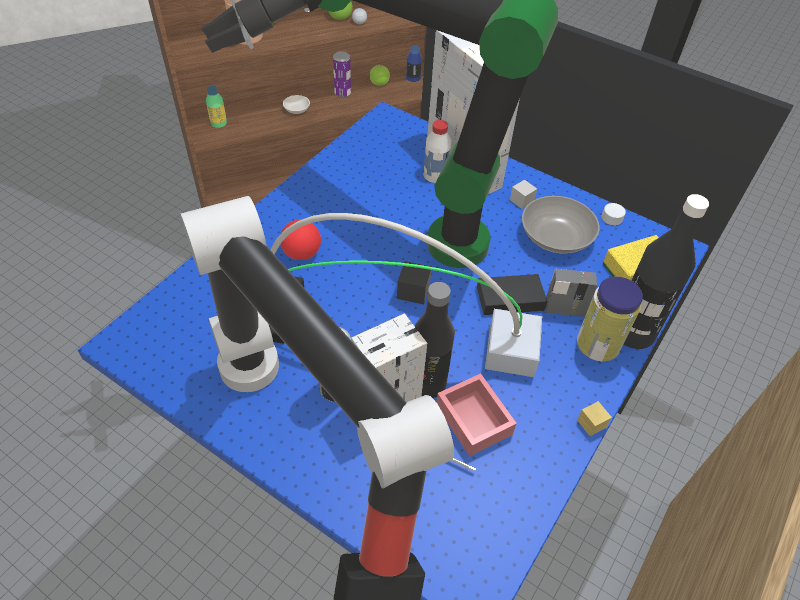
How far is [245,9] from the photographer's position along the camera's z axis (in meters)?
1.120

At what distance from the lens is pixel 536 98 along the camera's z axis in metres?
1.579

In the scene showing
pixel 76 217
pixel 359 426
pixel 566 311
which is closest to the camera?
pixel 359 426

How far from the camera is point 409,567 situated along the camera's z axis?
736 millimetres

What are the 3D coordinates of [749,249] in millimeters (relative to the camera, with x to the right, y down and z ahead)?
(1323, -191, 2615)

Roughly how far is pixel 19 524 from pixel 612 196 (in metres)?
1.763

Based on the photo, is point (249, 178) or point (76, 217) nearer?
point (249, 178)

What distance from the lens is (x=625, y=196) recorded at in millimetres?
1610

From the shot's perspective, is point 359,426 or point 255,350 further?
point 255,350

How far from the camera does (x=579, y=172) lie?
1642 mm

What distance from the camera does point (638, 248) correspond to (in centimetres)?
126.3

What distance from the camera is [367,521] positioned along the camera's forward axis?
71.6 centimetres

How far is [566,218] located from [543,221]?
4.6 cm

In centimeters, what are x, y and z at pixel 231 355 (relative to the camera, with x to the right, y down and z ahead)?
(-24.7, 8.1, 101.3)

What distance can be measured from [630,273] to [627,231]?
0.509ft

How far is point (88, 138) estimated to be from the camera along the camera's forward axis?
9.493ft

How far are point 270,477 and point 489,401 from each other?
34.9cm
